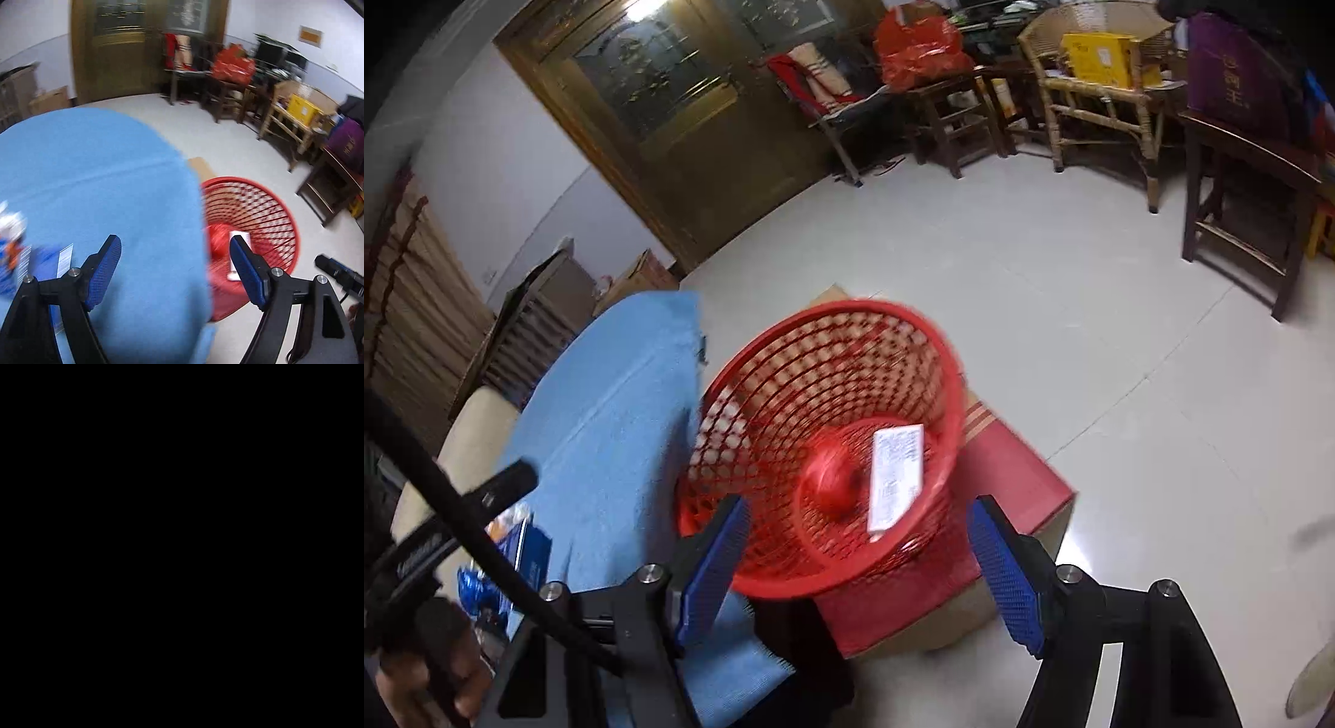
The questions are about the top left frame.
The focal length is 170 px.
Input: distance camera the blue table at [90, 178]
[metres]
Output: 0.251 meters
Input: I want to know how far the red basket at [263, 193] is from the blue table at [90, 178]. [metres]
Output: 0.346 meters
Input: Work out how far the red basket at [263, 193] is from the camera's viewpoint. [metres]
Output: 0.351 meters
Input: For this image, determine the depth of point [302, 126]. [metres]
Output: 1.153 meters
Input: Report the depth value at point [306, 179]. [metres]
Output: 1.047 meters
Input: Guess how far point [64, 288] is from the lens. [metres]
Output: 0.052 meters
Input: Work out how far point [42, 244] is from the camera's viewpoint. [metres]
Output: 0.161 meters
Input: How much farther than point [254, 189] is point [89, 81] from the camera (metres)?
Output: 1.493 meters
